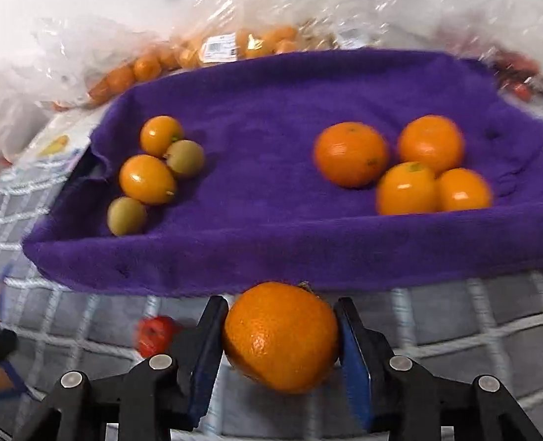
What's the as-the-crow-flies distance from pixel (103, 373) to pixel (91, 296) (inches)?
~2.0 in.

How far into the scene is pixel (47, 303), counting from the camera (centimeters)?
~15.8 cm.

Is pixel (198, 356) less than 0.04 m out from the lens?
No.

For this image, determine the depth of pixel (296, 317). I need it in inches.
~3.8 in.

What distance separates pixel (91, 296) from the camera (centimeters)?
~15.7 cm.

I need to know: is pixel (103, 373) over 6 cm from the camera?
Yes.

